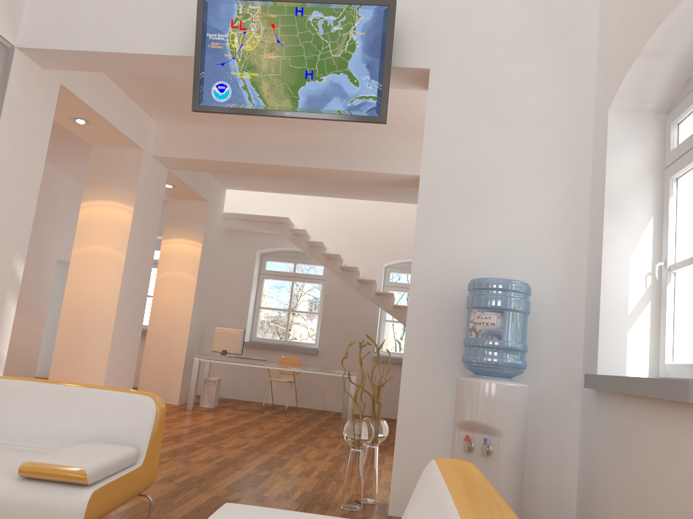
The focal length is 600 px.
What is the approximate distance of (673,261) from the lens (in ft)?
11.2

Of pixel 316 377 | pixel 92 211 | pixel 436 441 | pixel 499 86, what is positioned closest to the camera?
pixel 436 441

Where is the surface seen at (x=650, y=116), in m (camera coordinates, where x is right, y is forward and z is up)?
(1.86, 3.68, 0.88)

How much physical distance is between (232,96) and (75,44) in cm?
137

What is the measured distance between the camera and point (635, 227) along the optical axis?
11.7 ft

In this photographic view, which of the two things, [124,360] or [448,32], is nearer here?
[448,32]

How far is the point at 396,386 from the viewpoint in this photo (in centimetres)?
1011

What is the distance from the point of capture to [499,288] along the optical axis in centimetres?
346

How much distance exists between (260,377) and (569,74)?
7.71 meters

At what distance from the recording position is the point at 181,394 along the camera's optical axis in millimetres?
8580

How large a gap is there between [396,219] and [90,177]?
211 inches

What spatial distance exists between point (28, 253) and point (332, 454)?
238 inches

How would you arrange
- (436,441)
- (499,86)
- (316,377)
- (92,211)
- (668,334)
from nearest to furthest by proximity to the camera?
(668,334) → (436,441) → (499,86) → (92,211) → (316,377)

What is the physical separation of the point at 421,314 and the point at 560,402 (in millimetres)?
1012

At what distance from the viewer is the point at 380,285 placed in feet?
34.2

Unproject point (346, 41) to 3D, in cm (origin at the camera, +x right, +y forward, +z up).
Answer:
(0, 409, 149)

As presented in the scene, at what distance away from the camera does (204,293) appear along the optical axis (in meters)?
9.16

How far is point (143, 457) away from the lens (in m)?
2.79

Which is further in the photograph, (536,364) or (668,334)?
(536,364)

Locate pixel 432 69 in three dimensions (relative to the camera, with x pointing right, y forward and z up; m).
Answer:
(0.60, 4.20, 1.33)

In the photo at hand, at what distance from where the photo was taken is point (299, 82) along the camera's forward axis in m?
4.16

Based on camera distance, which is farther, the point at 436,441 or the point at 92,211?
the point at 92,211

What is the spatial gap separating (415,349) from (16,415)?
227 centimetres
